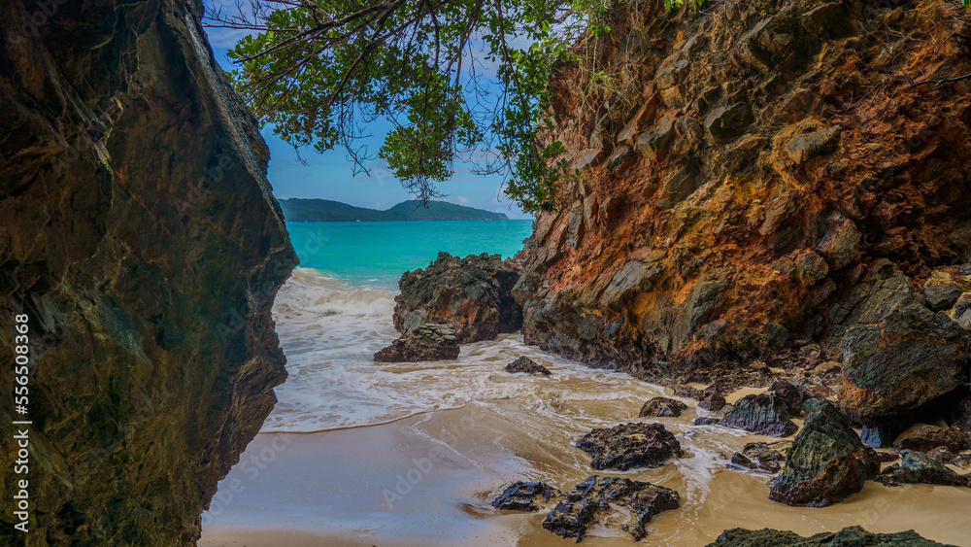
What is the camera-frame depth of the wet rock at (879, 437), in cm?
519.1
